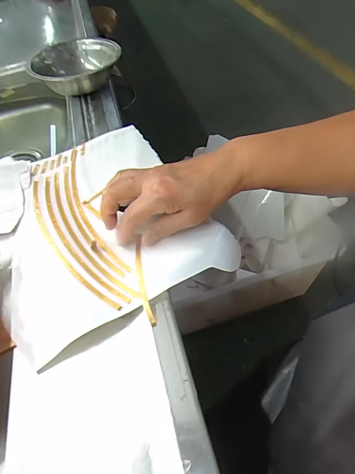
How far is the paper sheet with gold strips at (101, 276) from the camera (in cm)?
38.7
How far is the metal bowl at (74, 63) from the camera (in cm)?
61.1
